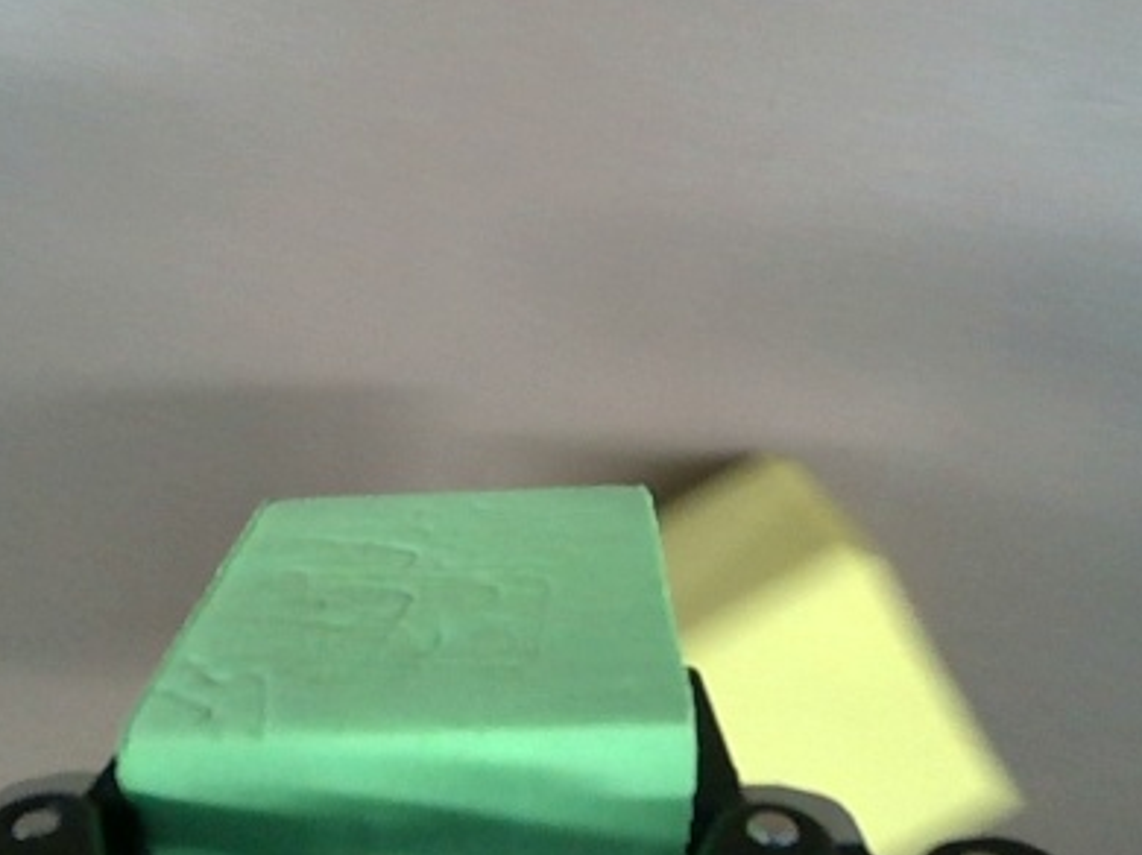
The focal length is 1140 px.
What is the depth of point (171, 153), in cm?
24.2
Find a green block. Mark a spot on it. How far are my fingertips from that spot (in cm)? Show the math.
Where the fingertips would meet: at (441, 752), depth ~ 16.4 cm
Green block: at (408, 748), depth ~ 11.1 cm
Forward = object depth - fingertip depth = 11.1 - 16.4 = -5.3 cm
Right of the fingertips ~ 0.0 cm
Down from the fingertips ~ -2.1 cm
Distance = sqrt(forward**2 + right**2 + down**2) = sqrt((-5.3)**2 + 0.0**2 + (-2.1)**2) = 5.7 cm
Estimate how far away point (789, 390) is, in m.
0.253
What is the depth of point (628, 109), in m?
0.242
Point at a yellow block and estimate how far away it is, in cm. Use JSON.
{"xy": [838, 704], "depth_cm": 20.3}
